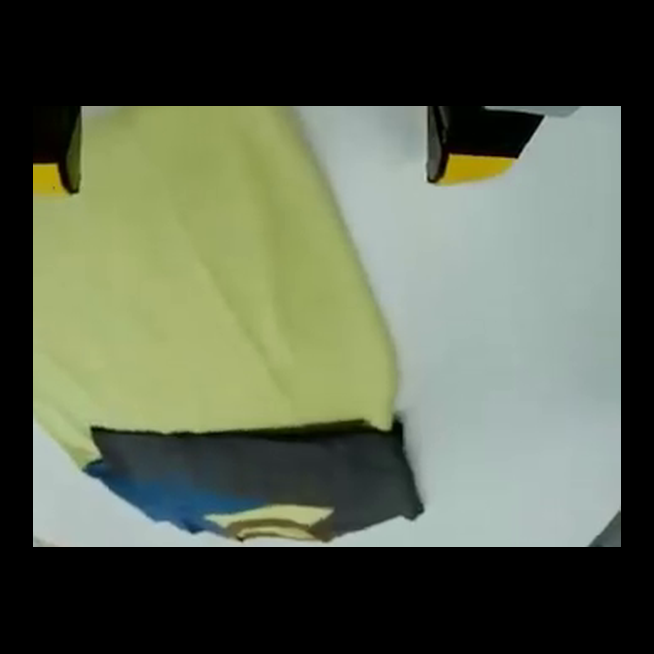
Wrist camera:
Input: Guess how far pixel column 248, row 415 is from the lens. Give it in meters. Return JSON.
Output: {"result_m": 0.241}
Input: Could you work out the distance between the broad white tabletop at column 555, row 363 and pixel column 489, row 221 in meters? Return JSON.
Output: {"result_m": 0.114}
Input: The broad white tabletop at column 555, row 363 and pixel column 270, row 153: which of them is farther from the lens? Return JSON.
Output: {"result": "broad white tabletop at column 555, row 363"}
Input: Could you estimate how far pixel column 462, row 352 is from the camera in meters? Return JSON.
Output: {"result_m": 0.201}
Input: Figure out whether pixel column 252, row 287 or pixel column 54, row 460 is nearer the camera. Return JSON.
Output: {"result": "pixel column 252, row 287"}
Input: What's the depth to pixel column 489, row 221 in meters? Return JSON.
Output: {"result_m": 0.154}
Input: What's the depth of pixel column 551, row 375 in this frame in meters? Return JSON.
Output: {"result_m": 0.208}
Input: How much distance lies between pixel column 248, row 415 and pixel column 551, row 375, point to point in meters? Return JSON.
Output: {"result_m": 0.215}
